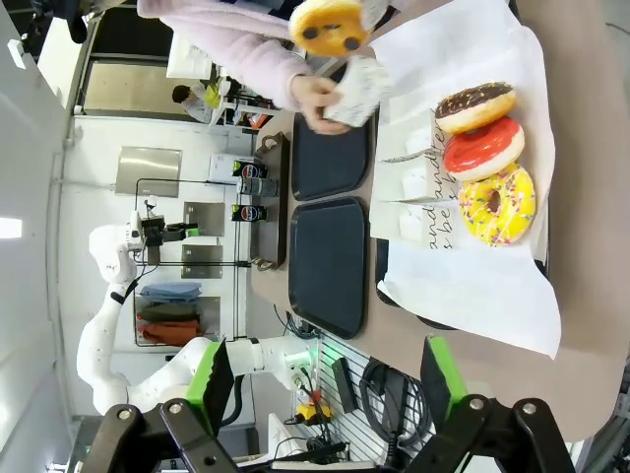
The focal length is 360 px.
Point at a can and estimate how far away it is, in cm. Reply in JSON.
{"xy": [241, 212], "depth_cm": 109.4}
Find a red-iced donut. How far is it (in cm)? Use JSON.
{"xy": [477, 153], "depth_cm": 32.0}
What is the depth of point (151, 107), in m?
3.75
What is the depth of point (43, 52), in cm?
278.9
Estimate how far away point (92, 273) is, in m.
3.50
